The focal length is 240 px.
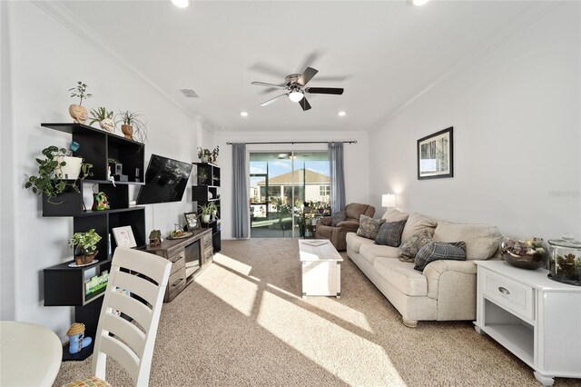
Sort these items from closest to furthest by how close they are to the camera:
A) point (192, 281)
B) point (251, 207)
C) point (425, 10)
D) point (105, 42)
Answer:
point (425, 10) < point (105, 42) < point (192, 281) < point (251, 207)

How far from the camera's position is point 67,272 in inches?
71.7

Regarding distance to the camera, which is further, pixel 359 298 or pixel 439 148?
pixel 439 148

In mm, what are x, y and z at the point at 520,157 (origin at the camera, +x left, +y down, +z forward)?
(-2177, -339, 2252)

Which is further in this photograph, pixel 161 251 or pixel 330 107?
pixel 330 107

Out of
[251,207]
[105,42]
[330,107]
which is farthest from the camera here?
[251,207]

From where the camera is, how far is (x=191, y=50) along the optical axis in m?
2.54

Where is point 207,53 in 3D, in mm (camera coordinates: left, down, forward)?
(905, -1528, 2594)

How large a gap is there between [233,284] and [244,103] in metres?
2.91

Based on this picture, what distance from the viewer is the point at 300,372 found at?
1739 millimetres

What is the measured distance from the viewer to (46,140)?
190 centimetres

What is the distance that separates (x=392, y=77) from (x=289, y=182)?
3680mm

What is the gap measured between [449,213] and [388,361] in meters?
2.24

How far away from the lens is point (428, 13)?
6.70ft

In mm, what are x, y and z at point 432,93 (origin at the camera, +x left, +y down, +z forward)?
(-2117, -1495, 3549)

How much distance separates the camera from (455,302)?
2252 millimetres

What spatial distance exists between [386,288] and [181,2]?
3341 mm

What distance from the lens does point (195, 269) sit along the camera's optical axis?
3.66 meters

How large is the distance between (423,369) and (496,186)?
197cm

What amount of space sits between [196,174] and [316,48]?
3402 mm

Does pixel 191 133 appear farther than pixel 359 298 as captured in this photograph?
Yes

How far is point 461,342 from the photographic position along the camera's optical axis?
81.2 inches

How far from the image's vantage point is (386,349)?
198 centimetres
